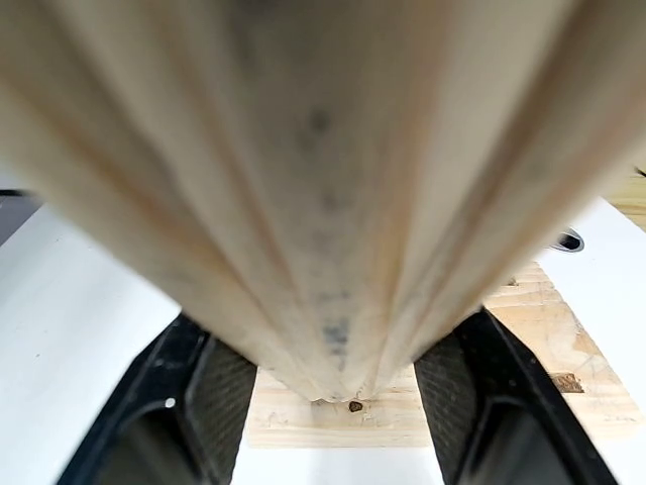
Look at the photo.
### I want to know how far the surface at 371,383 is from the camera.
8.3 centimetres.

### How far back from the lens is the surface at 103,52?
5.1 centimetres.

### How far does the surface at 439,215 sit from the surface at 103,52?
6.2 centimetres.

### Which of these two is further from the camera: the surface at 602,273, the surface at 458,154?
The surface at 602,273.

### What's the straight distance from the surface at 529,311 over to the surface at 371,383?
20.2 centimetres.

### How far away from the viewer does the surface at 529,311 sit?
22.9 centimetres.

### what is distance between the surface at 159,94 and the surface at 458,154
5.0 centimetres.

### Tell me how far into the scene the surface at 439,215 sits, measured from the camera.
5.2 centimetres.

